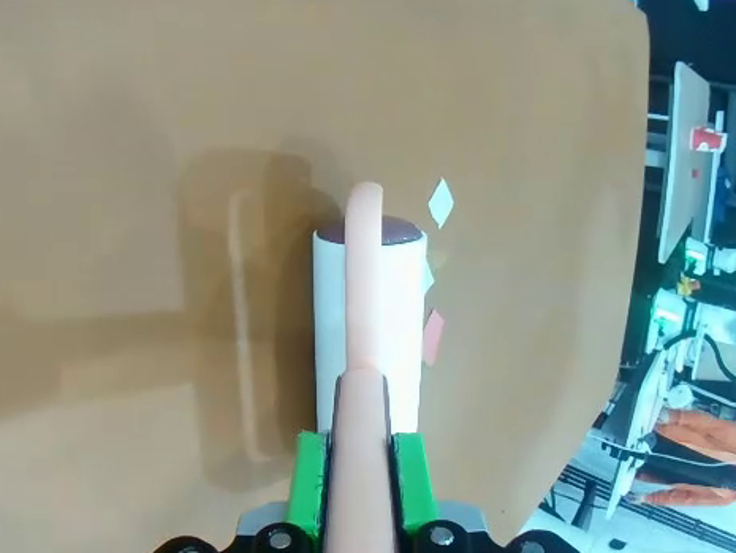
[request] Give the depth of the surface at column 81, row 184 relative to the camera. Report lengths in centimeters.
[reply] roughly 14.7cm
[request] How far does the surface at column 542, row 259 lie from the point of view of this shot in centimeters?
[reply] roughly 44.6cm
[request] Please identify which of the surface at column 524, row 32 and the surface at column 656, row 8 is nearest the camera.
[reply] the surface at column 524, row 32
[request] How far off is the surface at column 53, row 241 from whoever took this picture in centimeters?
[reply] roughly 14.2cm
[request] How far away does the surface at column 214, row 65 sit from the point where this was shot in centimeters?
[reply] roughly 17.4cm
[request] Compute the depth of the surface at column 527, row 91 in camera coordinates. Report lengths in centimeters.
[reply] roughly 36.8cm
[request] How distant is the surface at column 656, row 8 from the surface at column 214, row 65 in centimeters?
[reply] roughly 472.2cm
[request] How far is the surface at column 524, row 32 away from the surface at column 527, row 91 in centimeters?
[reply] roughly 4.0cm
